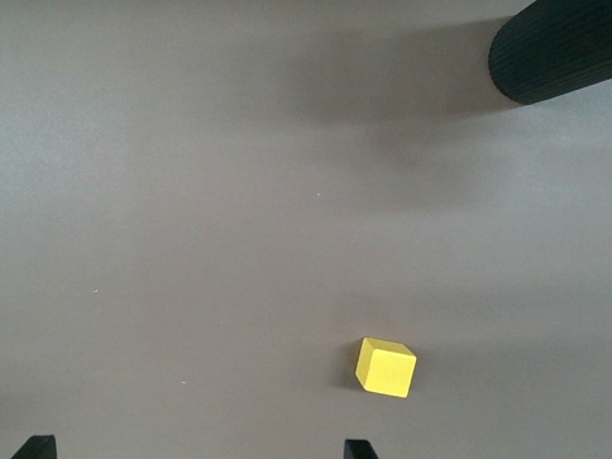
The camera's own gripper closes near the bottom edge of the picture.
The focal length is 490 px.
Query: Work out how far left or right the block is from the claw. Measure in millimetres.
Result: right: 178 millimeters
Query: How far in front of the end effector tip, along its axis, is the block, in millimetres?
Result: approx. 362 millimeters
